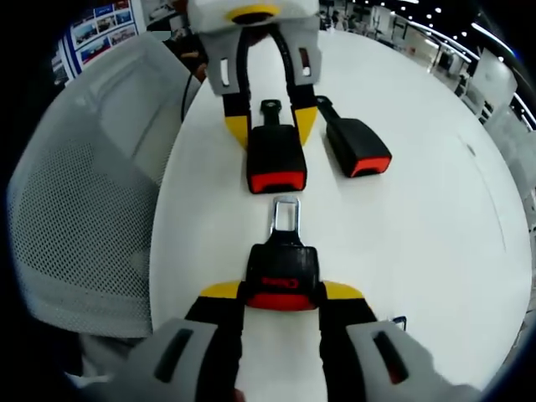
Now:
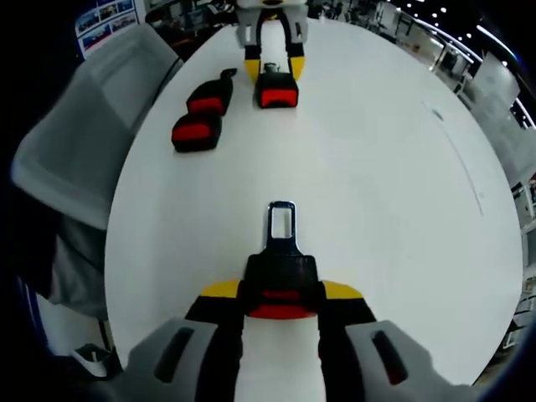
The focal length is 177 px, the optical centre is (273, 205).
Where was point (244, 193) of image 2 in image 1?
hidden
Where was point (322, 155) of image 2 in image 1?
[412, 246]
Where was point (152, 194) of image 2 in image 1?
hidden
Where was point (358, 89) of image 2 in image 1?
[415, 135]
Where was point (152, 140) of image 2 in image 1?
[185, 215]
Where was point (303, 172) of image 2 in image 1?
[399, 272]
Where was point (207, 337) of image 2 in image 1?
on the gripper
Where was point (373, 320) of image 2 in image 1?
on the gripper
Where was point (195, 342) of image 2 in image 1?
on the gripper
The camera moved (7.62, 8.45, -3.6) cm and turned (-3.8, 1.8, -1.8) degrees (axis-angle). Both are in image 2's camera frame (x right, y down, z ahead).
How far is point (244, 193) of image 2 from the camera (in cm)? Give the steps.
Match in image 1: hidden, so can't triangulate
Estimated depth ≈ 15.3 cm
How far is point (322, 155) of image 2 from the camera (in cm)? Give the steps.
Match in image 1: (412, 246)
Lens distortion: too large to triangulate
Estimated depth ≈ 16.9 cm
